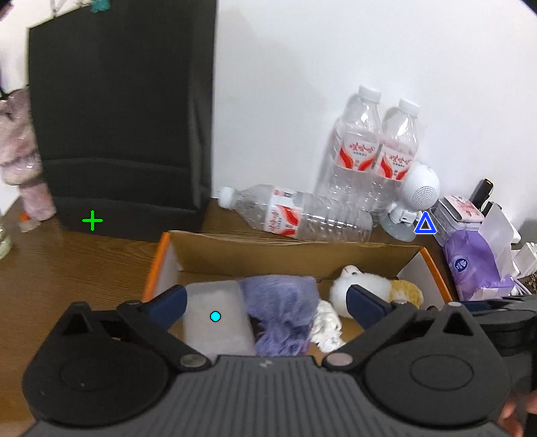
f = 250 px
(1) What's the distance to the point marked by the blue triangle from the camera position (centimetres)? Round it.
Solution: approximately 46 centimeters
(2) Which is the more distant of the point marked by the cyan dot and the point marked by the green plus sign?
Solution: the point marked by the green plus sign
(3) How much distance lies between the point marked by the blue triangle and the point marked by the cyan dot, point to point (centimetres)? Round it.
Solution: approximately 46 centimeters
